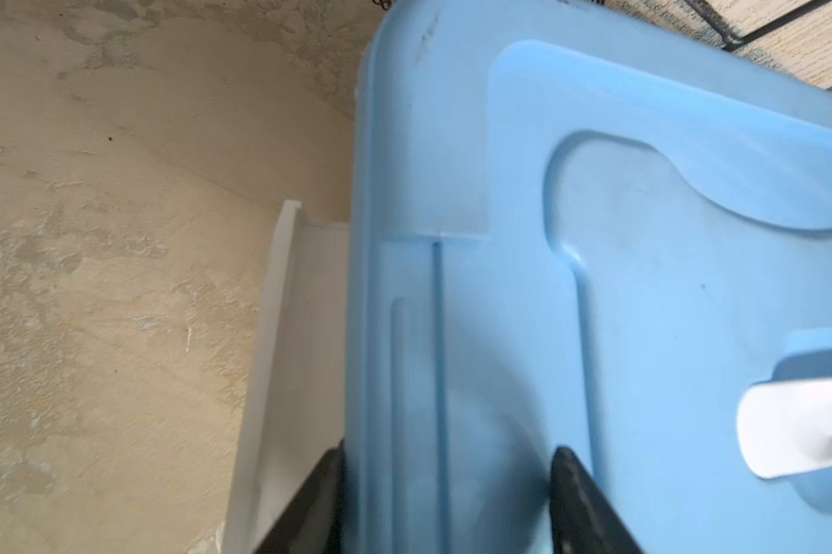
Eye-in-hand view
fingers-to-lid @ [643, 229] vertical offset, gripper frame (mm; use signs: + is down) = -31
Euclidean distance to the white latch @ [814, 424] from fingertips (mm) = 127
the lid @ [643, 229] lateral side vs the fingertips = right
